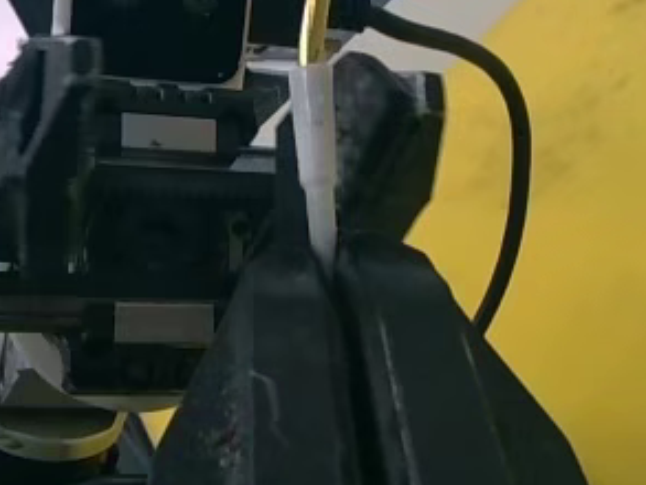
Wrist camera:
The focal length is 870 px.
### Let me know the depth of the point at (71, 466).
12.4 in

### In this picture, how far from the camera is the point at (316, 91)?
3.8 in

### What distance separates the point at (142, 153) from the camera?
6.6 in

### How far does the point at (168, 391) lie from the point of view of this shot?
6.7 in

